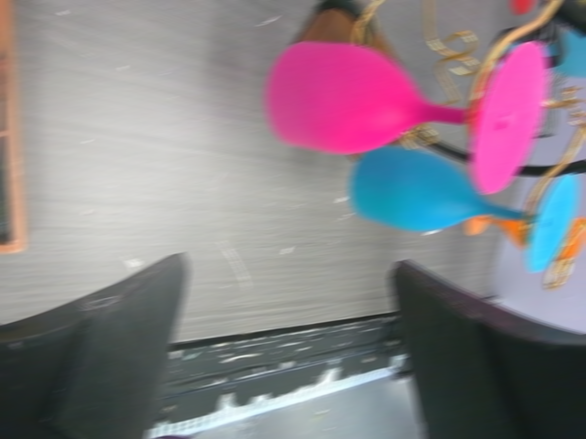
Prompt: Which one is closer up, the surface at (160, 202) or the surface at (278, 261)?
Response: The surface at (160, 202).

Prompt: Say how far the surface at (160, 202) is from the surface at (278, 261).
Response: Approx. 17.2 cm.

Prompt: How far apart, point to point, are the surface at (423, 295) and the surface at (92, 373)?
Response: Approx. 9.2 cm.

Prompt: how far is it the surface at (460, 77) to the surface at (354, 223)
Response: Approx. 30.3 cm.

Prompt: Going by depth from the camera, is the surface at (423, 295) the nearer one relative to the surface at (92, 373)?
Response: No.

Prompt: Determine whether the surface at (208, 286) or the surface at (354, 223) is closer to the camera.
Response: The surface at (208, 286).

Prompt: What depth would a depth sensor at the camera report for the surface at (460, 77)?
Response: Approx. 57.9 cm.

